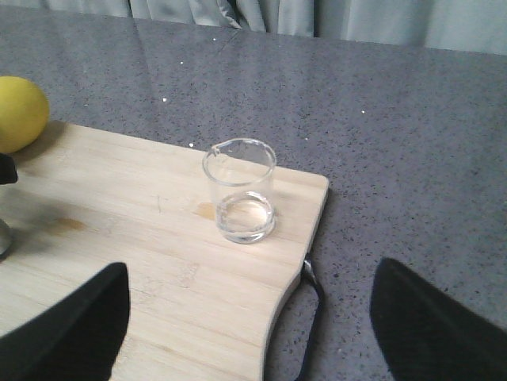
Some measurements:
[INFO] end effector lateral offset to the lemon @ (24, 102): Left by 200 mm.
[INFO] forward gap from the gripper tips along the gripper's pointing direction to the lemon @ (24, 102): 249 mm.
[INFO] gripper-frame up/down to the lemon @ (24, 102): Up by 15 mm.
